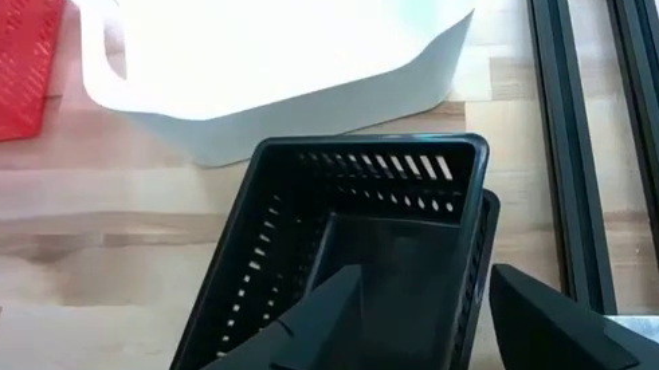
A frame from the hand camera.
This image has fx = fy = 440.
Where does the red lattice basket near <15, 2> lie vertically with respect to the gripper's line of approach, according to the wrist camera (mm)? 86 millimetres up.
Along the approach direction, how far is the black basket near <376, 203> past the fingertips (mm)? About 126 millimetres.
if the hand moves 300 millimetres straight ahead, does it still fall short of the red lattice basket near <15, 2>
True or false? False.
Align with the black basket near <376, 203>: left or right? Left.
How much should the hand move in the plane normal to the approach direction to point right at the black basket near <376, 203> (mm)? 21 millimetres left, then 21 millimetres down.
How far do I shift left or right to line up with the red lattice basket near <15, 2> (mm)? 259 millimetres left.
